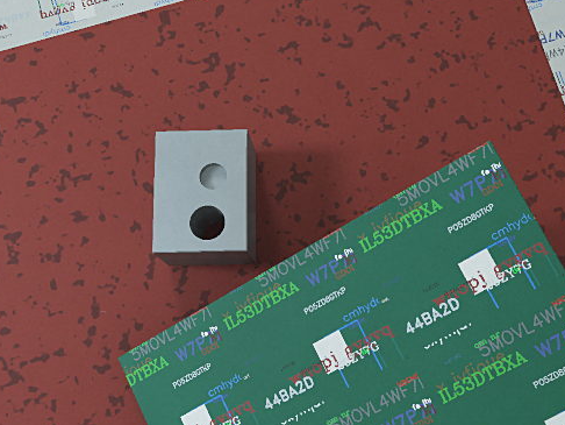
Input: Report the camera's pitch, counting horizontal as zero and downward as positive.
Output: 73°
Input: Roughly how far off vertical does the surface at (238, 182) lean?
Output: 90°
